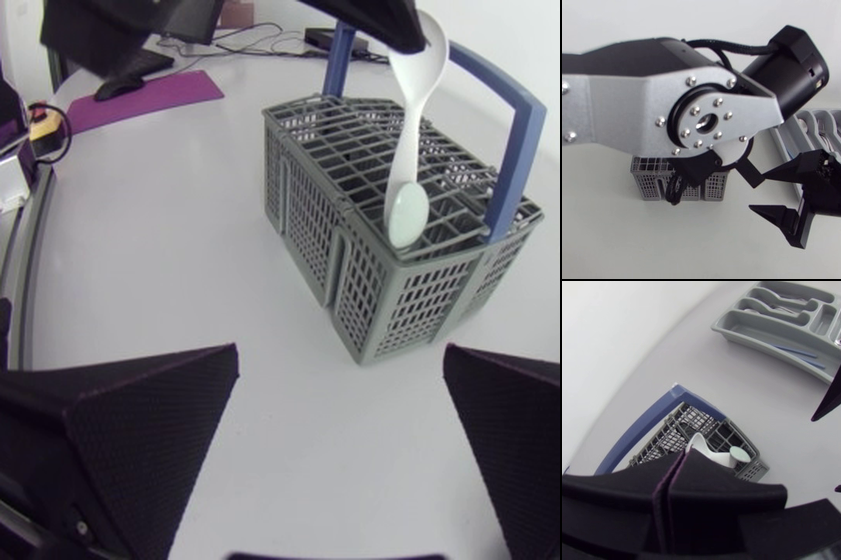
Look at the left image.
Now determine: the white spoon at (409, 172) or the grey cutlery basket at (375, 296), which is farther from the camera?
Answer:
the grey cutlery basket
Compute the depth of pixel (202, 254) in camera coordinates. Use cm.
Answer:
34.6 cm
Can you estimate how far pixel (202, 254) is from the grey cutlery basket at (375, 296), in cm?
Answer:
19.5 cm
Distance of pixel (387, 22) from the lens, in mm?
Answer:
97 mm
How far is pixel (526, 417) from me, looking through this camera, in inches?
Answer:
2.1 in
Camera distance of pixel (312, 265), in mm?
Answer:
299 mm
